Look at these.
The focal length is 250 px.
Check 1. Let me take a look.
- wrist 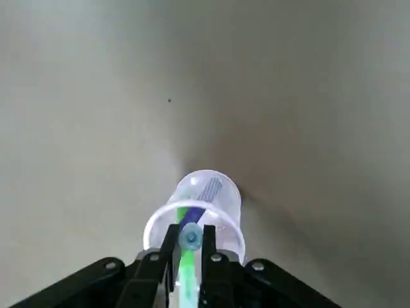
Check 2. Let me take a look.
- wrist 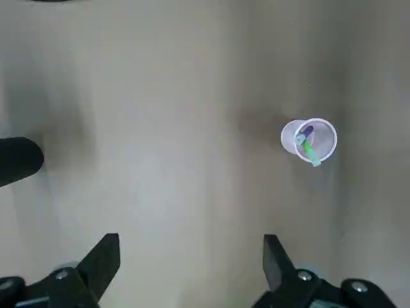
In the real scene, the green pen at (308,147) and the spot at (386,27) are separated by 33 cm, point to point.
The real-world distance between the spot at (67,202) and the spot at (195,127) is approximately 37 cm.
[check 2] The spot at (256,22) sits 55 cm from the camera.
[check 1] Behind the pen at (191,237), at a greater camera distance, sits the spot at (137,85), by 12 cm.
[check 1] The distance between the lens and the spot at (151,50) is 27 cm.
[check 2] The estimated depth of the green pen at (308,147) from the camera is 53 cm.
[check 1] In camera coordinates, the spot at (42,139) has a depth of 32 cm.
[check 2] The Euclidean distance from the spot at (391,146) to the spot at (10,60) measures 92 cm.
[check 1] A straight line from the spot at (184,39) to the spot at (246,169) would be 16 cm long.
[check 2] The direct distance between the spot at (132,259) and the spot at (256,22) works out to 65 cm.
